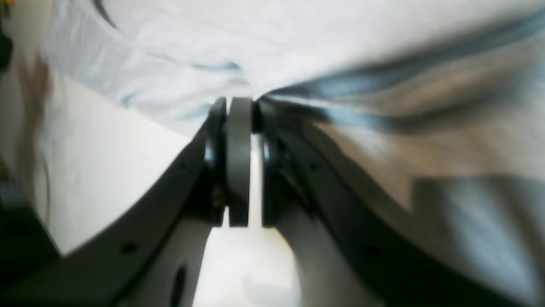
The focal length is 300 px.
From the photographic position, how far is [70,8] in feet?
1.168

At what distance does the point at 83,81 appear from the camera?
33.0 cm

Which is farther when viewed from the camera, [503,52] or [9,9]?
[9,9]

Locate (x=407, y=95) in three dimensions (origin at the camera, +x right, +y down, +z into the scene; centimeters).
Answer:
(5.2, -2.3, 11.9)

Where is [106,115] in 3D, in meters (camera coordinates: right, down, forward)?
(-0.173, -0.040, 0.299)

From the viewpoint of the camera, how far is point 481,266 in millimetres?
106

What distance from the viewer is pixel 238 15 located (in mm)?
175

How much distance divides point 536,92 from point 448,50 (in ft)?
0.095

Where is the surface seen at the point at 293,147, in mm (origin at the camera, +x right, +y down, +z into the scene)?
(6, -2, 91)

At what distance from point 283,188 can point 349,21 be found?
8.6 centimetres

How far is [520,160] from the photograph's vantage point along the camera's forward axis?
99 millimetres

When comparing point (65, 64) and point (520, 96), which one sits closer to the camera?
point (520, 96)

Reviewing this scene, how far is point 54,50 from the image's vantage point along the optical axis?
1.300ft

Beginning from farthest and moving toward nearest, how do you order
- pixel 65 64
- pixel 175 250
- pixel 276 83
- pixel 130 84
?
pixel 65 64 → pixel 130 84 → pixel 276 83 → pixel 175 250

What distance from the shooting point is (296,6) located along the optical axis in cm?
15.0

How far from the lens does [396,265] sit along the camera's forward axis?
0.057 meters

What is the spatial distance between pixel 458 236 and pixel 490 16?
0.245 feet

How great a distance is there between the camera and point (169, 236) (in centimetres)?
6.1

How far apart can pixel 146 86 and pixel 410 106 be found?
19.7 centimetres

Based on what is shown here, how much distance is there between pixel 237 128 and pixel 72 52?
0.370m

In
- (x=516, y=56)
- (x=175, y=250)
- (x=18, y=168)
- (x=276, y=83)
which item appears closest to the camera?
(x=175, y=250)

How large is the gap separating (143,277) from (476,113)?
0.368 ft
